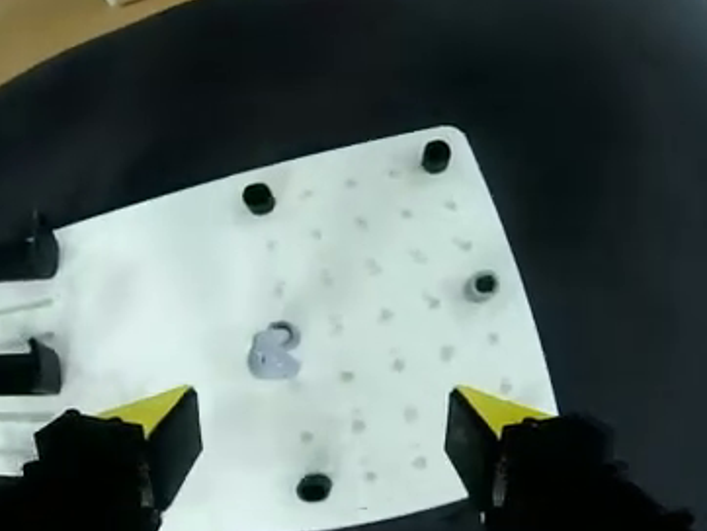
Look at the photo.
From the lens, the board at x=387, y=239 is about 17.4cm away.
Behind the small lilac earbud at x=272, y=354, at a greater camera distance, sits the point at x=186, y=299, by 3.9cm.
Of the two, the point at x=291, y=284 and the point at x=524, y=28, the one nearest the camera is the point at x=291, y=284.
From the lens, the point at x=59, y=12 is about 141.1cm away.
Between the point at x=461, y=338 and the point at x=538, y=102, the one lying at greater depth is the point at x=538, y=102.
From where the picture was taken, the point at x=649, y=270 is about 16.8cm away.
Straight-line distance, the board at x=387, y=239 to the point at x=649, y=270: 13.4cm.
